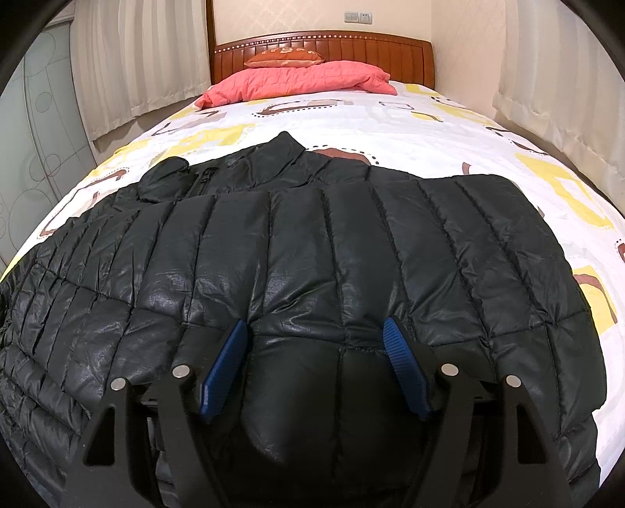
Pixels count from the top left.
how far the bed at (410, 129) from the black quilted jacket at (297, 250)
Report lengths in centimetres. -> 38.7 cm
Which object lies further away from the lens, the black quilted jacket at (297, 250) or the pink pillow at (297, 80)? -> the pink pillow
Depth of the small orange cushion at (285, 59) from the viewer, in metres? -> 0.773 m
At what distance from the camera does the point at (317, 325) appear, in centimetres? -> 10.4 cm
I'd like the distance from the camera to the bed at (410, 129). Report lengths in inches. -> 14.5 in
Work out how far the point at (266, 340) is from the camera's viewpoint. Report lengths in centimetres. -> 10.2 cm
